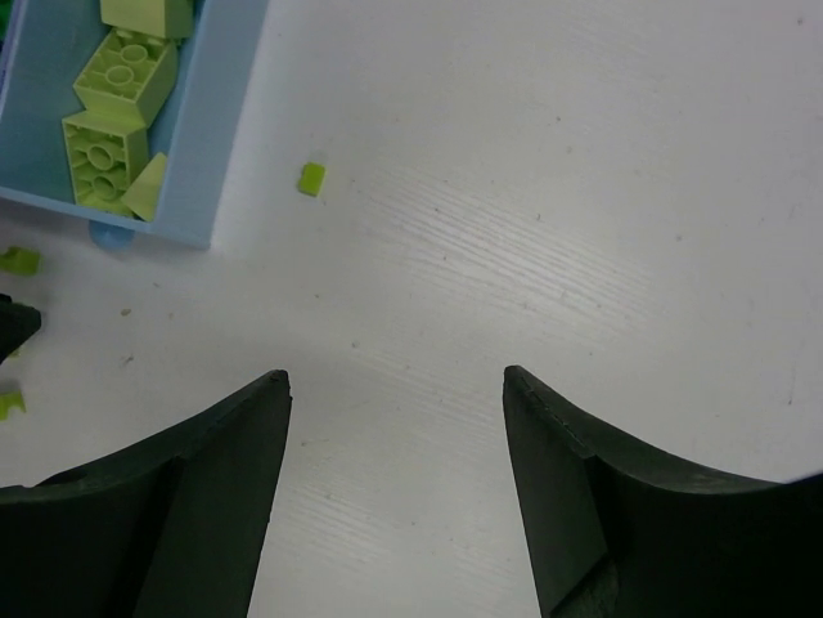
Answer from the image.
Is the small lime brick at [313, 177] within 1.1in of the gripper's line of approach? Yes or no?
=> No
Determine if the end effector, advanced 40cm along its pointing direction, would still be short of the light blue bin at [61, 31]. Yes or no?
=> No
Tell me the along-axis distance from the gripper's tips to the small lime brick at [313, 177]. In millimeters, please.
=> The approach-axis offset between the TCP and the small lime brick at [313, 177] is 159mm.
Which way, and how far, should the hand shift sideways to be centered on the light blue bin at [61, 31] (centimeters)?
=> The TCP must translate sideways to align with the light blue bin at [61, 31], by 16cm to the left.
